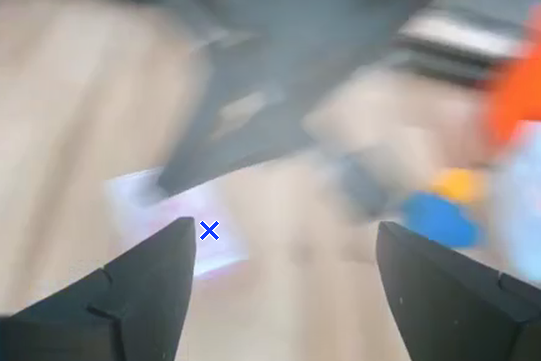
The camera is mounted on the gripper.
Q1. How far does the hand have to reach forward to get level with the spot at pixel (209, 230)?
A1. Close to 16.2 cm.

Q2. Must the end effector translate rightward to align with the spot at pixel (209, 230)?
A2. no

